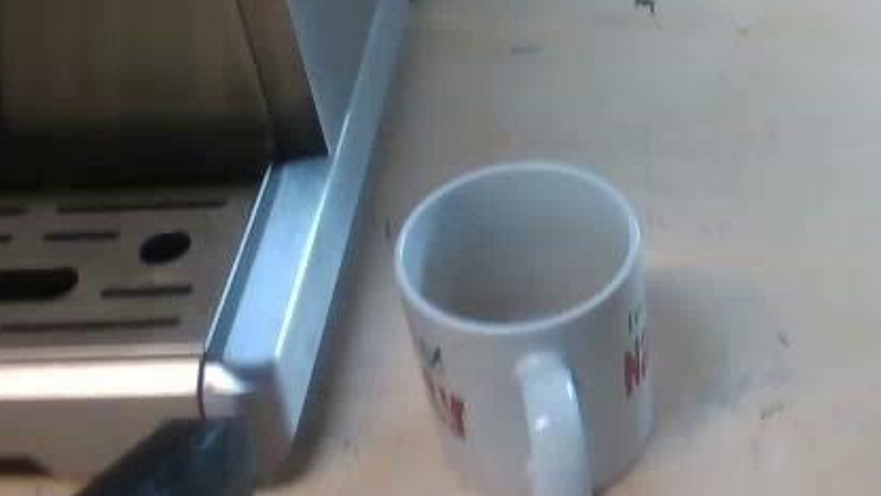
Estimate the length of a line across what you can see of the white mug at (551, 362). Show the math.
Physical size: about 7.7 cm
Endpoints: (422, 371), (648, 357)
Size in pixels = sqrt((648 - 422)^2 + (371 - 357)^2) = 226 px
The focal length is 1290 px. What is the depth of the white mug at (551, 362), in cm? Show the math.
Distance from the camera = focal length * physical size / size in pixels = 1290 * 7.7 / 226 = 44.0 cm
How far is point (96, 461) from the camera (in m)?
0.462
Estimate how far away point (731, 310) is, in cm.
52.7
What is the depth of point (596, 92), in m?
0.649
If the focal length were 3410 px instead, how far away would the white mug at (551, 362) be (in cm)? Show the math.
Distance from the camera = focal length * physical size / size in pixels = 3410 * 7.7 / 226 = 116.2 cm
